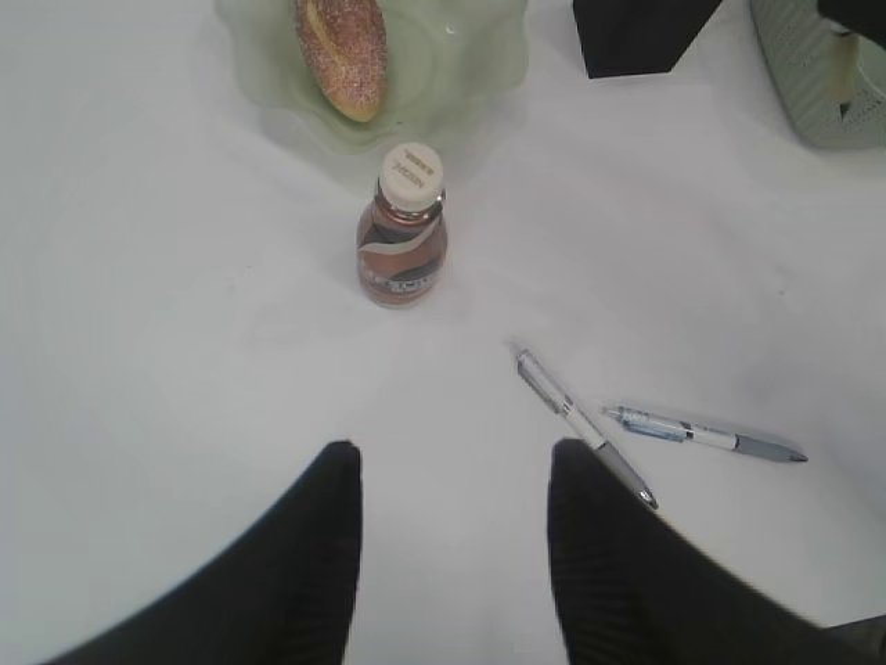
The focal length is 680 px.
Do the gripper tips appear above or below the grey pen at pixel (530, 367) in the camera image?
below
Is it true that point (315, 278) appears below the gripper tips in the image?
no
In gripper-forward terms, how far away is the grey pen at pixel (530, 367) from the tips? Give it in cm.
33.1
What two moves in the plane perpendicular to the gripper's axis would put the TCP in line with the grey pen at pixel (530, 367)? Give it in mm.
right: 57, then down: 137
